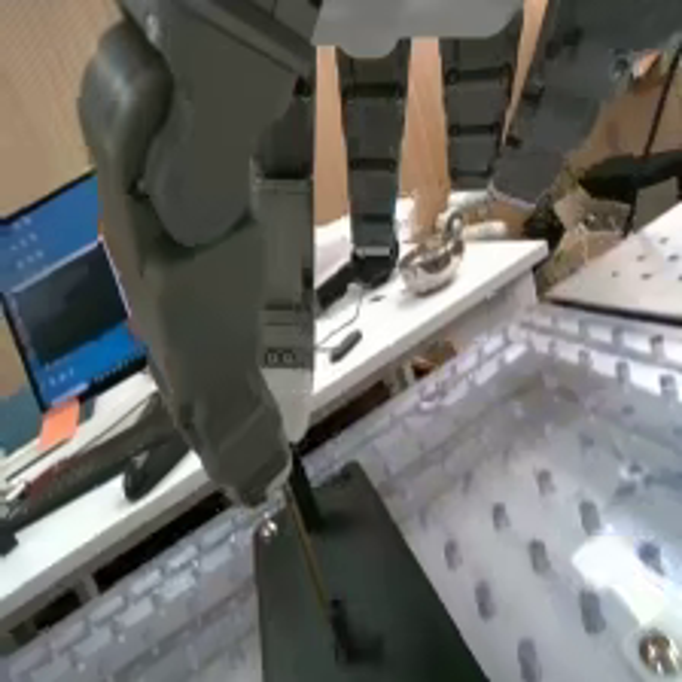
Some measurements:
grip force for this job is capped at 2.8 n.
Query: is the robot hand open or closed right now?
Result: the hand looks open, with its fingers spread apart.
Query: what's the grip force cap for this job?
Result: the grip force is capped at 2.8 n.
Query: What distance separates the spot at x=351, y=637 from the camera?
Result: 15.2 cm.
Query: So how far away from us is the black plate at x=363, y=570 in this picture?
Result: 17.9 cm.
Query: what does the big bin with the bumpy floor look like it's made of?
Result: it looks like it's made of translucent plastic.
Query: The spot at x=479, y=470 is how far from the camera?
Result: 21.1 cm.
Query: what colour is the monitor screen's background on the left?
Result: the screen's background is blue.
